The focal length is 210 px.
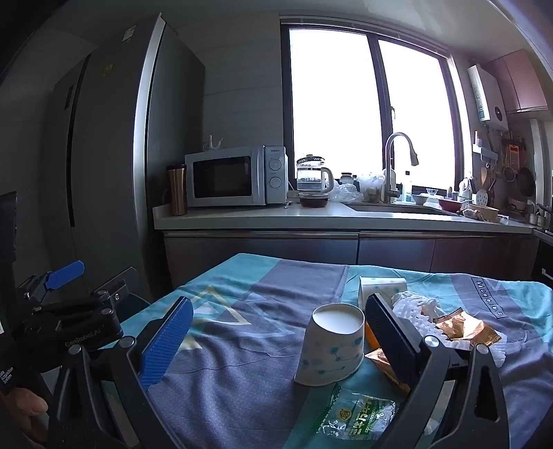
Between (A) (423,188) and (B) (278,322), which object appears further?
(A) (423,188)

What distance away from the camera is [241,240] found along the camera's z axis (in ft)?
2.345

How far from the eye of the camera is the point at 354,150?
4.065 feet

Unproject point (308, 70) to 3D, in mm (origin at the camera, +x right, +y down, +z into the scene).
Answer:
(210, -1156, 1105)

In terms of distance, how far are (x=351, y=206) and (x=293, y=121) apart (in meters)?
0.683

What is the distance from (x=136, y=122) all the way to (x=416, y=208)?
1.458 m

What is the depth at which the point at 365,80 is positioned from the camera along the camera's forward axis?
3.543ft

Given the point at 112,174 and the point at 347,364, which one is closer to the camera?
the point at 347,364

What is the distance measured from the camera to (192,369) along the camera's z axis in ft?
0.664

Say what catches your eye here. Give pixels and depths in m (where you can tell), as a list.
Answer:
- brown wrapper (467, 328)
- clear green-printed wrapper (356, 414)
- upside-down paper cup (332, 349): 0.173 m

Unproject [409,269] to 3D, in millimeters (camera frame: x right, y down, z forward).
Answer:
(503, 115, 697)

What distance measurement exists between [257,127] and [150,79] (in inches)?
27.36

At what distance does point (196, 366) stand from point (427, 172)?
5.534 feet

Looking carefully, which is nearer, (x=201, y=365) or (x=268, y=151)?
(x=201, y=365)

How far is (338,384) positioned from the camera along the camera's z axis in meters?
0.173

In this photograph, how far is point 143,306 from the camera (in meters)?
0.412

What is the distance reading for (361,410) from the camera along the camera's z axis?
0.136m

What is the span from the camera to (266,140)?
1142 mm
